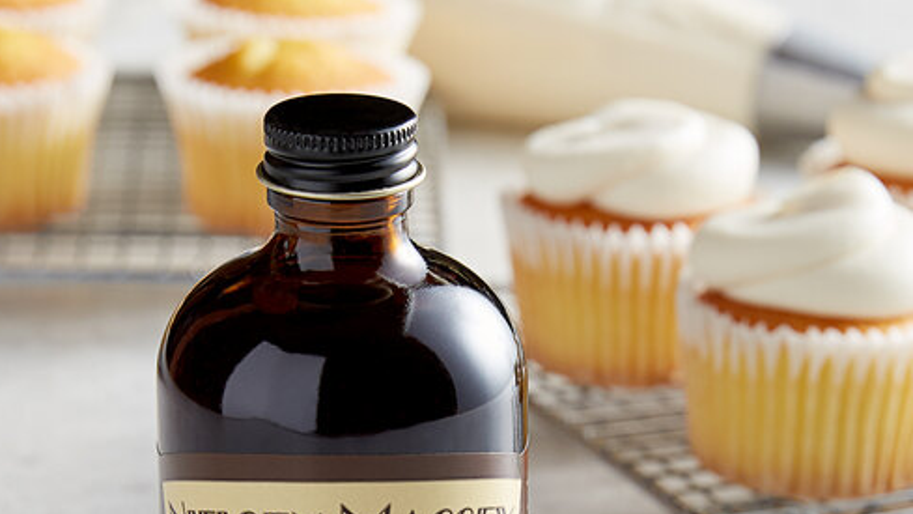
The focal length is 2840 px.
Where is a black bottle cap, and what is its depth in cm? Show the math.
Location: (338, 146)
Edge pixels: (264, 146), (415, 146)
Size in pixels = 415 - 264 = 151 px
True size: about 2.4 cm
Distance = focal length * true size / size in pixels = 2840 * 2.4 / 151 = 45.1 cm
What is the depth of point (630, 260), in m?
0.73
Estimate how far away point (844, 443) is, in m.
0.67
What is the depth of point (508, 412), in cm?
47.0
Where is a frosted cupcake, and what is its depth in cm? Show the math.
Location: (617, 234)
Edge pixels: (561, 372), (673, 103)
Size in pixels = sqrt((673 - 561)^2 + (372 - 103)^2) = 291 px
True size: about 7.5 cm
Distance = focal length * true size / size in pixels = 2840 * 7.5 / 291 = 73.2 cm
